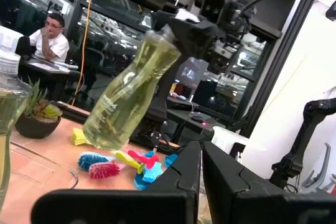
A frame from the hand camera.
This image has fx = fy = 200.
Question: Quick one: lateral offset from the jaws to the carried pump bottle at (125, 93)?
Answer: Roughly 0.070 meters left.

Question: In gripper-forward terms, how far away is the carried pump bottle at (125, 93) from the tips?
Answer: 0.132 meters ahead.

